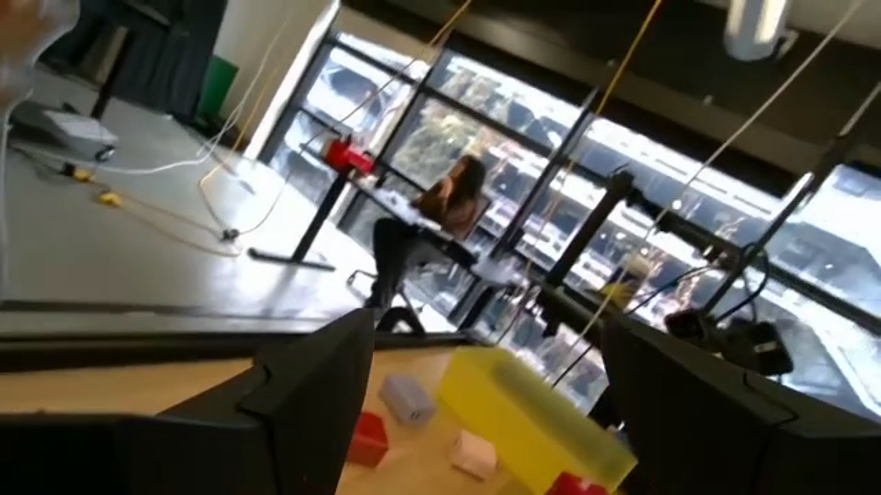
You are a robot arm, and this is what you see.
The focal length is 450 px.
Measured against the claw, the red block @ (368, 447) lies left.
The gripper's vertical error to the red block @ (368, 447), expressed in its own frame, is 10 inches down.
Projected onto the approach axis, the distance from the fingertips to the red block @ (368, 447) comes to 9 inches.
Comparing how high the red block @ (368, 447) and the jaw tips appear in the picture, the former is lower.
